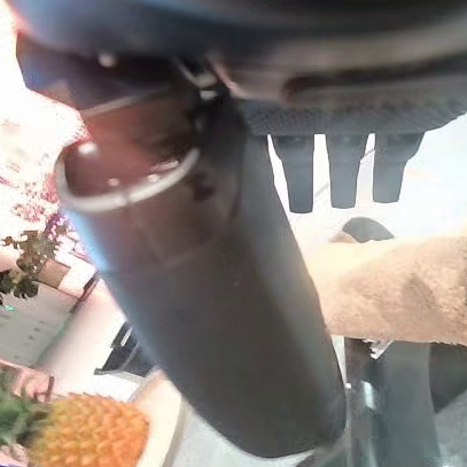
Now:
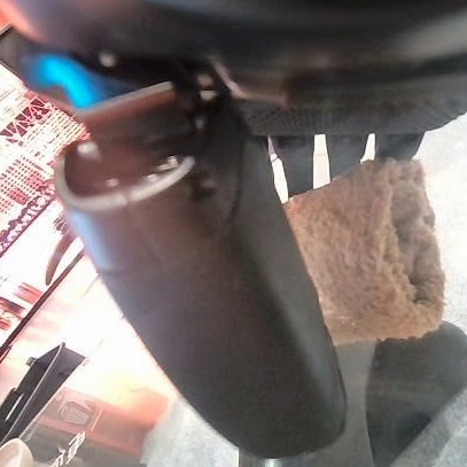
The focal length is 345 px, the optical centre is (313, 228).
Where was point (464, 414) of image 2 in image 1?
out of view
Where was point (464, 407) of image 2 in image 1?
out of view
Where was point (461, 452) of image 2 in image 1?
out of view
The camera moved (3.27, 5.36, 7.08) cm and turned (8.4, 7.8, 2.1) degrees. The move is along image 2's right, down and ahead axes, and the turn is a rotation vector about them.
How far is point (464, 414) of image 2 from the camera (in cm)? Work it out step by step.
Same point in image 1: out of view, so can't triangulate
Estimated depth ≈ 41.6 cm
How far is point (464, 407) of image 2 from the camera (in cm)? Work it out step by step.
Same point in image 1: out of view, so can't triangulate
Estimated depth ≈ 42.1 cm
